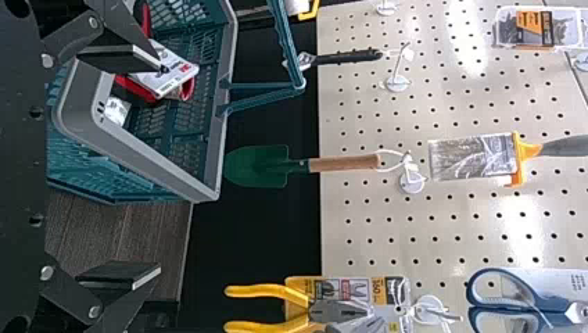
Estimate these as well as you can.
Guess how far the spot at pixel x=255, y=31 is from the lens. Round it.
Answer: 69 centimeters
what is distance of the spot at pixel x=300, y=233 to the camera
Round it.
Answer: 52 centimeters
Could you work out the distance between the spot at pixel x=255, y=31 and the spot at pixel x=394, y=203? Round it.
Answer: 50 centimeters
